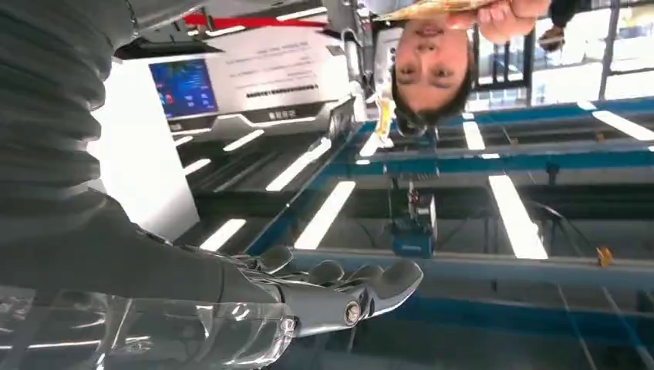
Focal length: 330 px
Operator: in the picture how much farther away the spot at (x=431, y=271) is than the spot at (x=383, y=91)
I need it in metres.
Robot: 0.36 m
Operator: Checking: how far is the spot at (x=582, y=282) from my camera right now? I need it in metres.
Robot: 1.84 m
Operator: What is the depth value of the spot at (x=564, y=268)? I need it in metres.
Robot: 1.86 m
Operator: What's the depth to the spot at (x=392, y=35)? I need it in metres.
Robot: 1.73 m
